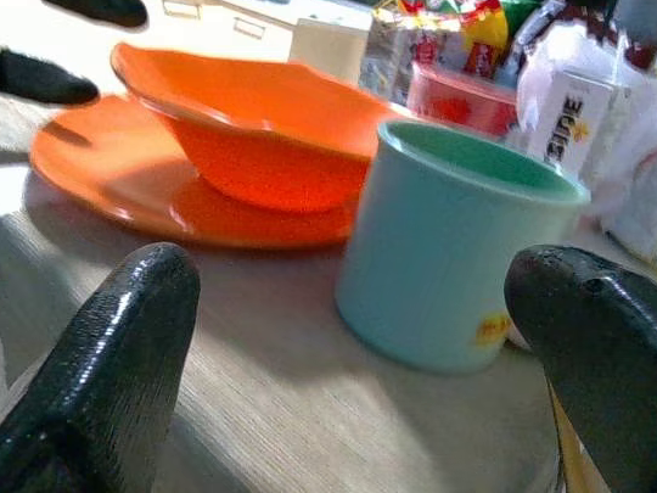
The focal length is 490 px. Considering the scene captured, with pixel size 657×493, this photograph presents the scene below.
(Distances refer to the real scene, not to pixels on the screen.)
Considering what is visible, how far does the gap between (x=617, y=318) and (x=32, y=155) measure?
0.854ft

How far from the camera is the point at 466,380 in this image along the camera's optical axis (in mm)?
200

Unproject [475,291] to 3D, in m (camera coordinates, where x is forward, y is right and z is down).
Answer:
(0.177, 0.052, 0.016)

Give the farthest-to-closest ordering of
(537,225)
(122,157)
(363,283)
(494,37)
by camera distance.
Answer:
1. (494,37)
2. (122,157)
3. (363,283)
4. (537,225)

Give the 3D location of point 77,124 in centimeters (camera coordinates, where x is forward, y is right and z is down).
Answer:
(30.3, -15.6, -7.6)

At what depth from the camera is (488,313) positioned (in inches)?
7.23

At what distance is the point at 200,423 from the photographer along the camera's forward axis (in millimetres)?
150

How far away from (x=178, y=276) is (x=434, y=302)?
11.7 cm

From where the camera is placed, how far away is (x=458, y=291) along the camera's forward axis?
17.8cm

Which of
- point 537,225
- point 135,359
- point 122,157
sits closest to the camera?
point 135,359

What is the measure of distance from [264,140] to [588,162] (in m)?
0.263

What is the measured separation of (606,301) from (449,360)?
12.6cm

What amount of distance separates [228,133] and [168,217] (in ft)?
0.177

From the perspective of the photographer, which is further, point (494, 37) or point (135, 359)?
point (494, 37)

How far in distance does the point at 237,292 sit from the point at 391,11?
49.8 centimetres

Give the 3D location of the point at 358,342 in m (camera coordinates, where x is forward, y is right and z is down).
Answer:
(0.204, 0.012, 0.039)

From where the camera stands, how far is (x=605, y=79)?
34.5 centimetres

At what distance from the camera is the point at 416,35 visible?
538mm

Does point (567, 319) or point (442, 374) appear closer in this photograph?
point (567, 319)

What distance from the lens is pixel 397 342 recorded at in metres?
0.196

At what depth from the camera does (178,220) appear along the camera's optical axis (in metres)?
0.228

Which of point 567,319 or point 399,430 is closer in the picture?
point 567,319

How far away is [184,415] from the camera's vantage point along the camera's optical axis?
0.151 m
